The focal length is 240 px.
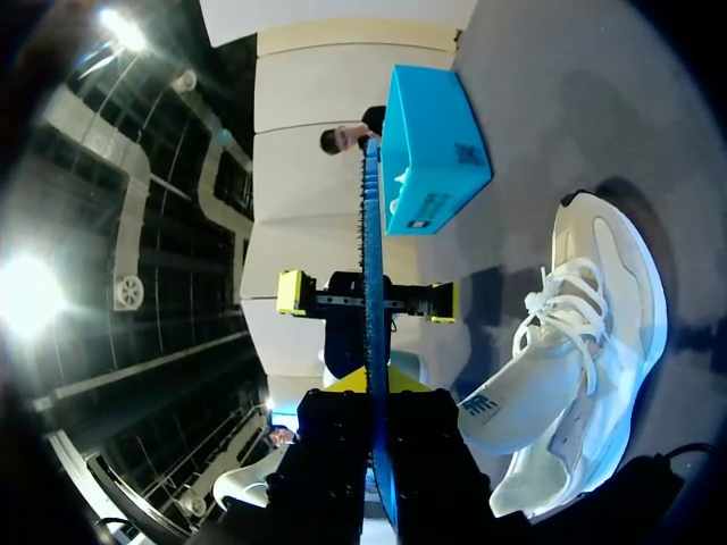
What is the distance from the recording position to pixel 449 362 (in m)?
0.59

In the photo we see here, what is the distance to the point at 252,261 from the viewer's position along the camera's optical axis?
165.5 centimetres

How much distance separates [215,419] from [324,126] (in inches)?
258.80

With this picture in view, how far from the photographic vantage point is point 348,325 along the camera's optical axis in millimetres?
224

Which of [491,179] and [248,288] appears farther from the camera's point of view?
[248,288]

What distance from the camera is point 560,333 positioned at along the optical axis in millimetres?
118

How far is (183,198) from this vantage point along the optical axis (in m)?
3.49

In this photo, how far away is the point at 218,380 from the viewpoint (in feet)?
15.10

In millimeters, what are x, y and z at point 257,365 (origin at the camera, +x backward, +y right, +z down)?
(-6072, -3579, 2519)

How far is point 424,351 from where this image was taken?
857 millimetres

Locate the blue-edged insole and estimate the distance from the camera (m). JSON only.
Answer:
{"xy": [373, 261], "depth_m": 0.086}

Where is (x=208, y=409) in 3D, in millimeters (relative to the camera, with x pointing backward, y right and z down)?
(-4062, -4137, 3153)

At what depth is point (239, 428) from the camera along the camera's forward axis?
4.95 metres

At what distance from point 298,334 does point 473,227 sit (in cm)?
157.5

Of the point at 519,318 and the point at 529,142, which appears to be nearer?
the point at 529,142

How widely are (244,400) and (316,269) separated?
6.18 m

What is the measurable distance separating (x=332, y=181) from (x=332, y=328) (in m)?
1.77

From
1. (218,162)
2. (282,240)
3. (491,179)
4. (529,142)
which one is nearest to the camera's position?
(529,142)
